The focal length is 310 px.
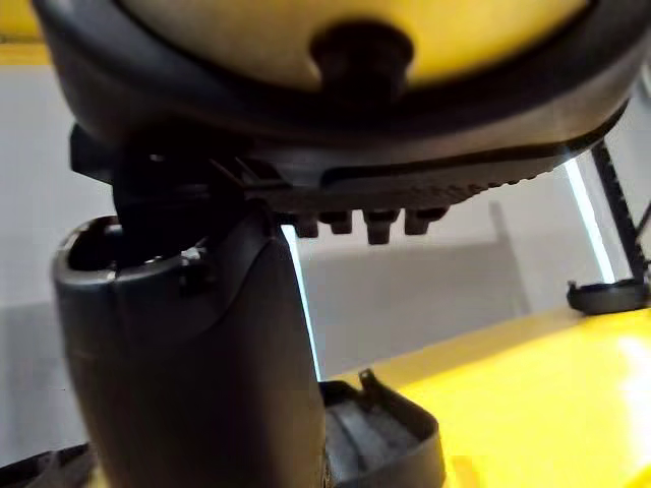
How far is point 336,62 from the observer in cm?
4.7

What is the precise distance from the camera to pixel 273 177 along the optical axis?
0.218 feet

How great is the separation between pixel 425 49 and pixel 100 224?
0.065 m

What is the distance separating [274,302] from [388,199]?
3.9 cm

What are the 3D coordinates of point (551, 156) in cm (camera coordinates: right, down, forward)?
(4.7, -2.0, 6.6)

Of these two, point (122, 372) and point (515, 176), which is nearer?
point (122, 372)

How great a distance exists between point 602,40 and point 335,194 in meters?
0.054

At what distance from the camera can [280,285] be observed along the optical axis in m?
0.065

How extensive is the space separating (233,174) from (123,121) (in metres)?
0.020

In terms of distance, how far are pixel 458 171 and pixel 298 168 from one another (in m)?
0.035

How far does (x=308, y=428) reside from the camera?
0.071 m

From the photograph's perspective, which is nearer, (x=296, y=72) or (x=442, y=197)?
(x=296, y=72)

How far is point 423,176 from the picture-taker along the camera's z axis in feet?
0.222

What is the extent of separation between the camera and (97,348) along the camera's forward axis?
0.047 metres

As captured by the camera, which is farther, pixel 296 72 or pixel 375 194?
pixel 375 194

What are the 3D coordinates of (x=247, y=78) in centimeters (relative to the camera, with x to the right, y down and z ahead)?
(-1.4, -2.7, 5.0)

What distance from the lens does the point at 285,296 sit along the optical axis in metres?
0.067

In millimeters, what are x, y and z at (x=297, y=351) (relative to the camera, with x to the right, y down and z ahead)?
(-8, 23, 69)

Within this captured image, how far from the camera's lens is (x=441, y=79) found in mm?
51

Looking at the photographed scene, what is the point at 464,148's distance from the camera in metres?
0.060
